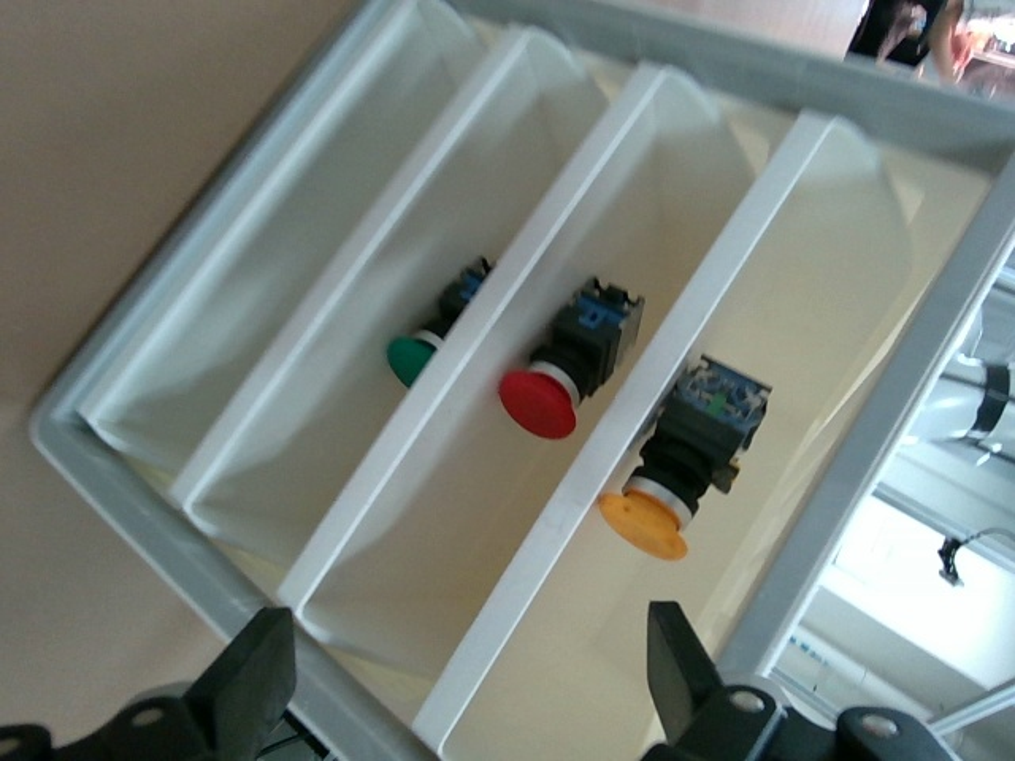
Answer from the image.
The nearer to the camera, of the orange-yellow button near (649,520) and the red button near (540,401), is the orange-yellow button.
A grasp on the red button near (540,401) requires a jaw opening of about 36 millimetres.
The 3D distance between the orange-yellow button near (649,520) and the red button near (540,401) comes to 67 millimetres.
